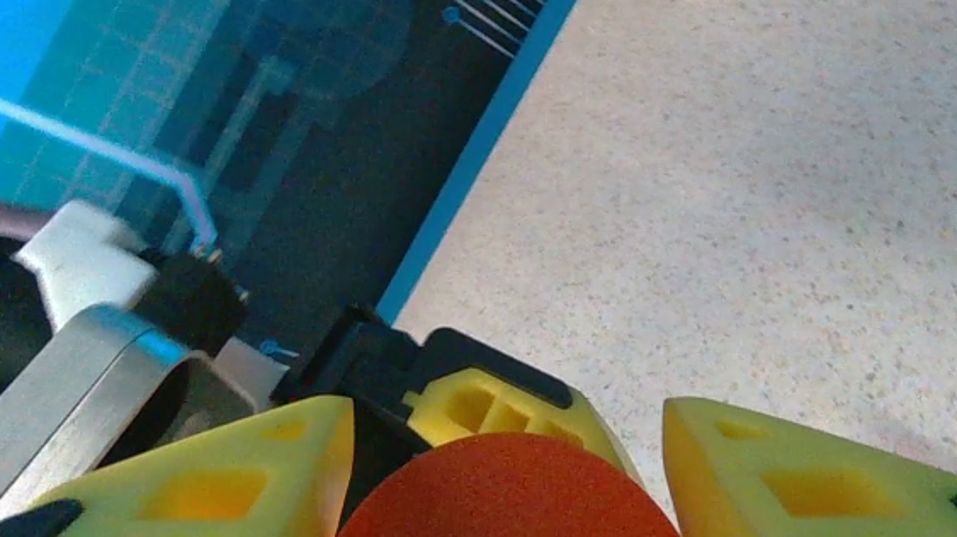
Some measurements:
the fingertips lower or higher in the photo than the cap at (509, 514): higher
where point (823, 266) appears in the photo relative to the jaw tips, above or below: above
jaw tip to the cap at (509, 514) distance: 0.015 metres
